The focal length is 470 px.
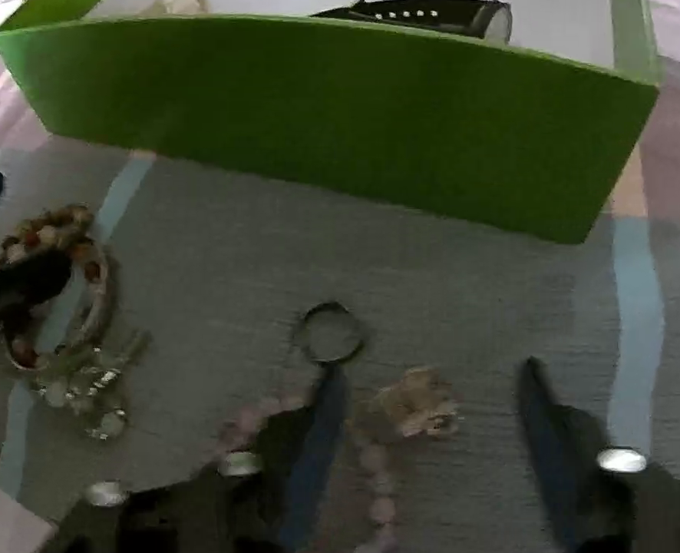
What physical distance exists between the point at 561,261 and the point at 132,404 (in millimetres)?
154

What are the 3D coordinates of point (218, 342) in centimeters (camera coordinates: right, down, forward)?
(-4.1, 2.2, 15.2)

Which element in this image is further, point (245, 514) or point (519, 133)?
point (519, 133)

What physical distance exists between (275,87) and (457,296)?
0.087 meters

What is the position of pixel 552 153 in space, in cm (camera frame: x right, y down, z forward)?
(5.8, -3.4, 11.8)

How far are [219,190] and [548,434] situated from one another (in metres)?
0.148

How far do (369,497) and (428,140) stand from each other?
4.08 inches

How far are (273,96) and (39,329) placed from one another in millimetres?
131

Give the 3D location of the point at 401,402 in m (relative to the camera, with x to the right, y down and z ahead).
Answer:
(0.017, 0.037, 0.134)

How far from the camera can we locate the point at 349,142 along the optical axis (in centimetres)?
14.6

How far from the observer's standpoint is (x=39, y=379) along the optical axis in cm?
14.1

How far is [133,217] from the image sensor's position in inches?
7.21

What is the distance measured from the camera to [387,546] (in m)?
0.115

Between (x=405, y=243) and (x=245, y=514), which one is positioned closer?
(x=245, y=514)

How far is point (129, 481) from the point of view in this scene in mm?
133

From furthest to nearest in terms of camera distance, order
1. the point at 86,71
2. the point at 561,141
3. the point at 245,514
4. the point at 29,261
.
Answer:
the point at 86,71 > the point at 29,261 > the point at 561,141 > the point at 245,514

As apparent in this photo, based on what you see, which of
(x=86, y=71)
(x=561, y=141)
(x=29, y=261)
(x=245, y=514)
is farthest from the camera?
(x=86, y=71)

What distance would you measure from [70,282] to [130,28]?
0.101 meters

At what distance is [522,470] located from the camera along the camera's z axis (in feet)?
0.390

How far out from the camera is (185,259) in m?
0.169

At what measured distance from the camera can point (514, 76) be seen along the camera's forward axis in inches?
3.97

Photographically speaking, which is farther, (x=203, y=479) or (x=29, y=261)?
(x=29, y=261)

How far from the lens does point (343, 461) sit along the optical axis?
0.422 feet
